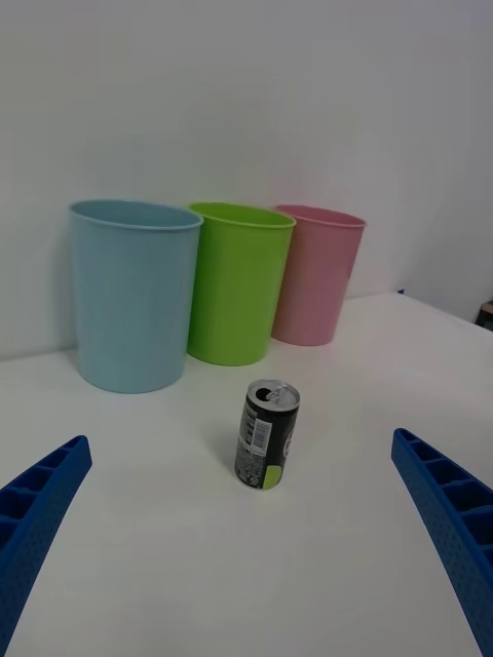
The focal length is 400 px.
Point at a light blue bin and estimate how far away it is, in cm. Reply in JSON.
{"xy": [134, 281], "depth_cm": 46.7}
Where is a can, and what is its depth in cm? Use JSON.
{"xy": [269, 414], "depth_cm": 37.5}
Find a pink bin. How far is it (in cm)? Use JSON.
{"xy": [323, 254], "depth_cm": 65.7}
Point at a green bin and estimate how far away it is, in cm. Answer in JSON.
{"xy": [240, 263], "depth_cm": 56.0}
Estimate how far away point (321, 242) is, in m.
0.65
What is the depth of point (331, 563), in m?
0.35
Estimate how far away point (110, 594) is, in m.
0.30
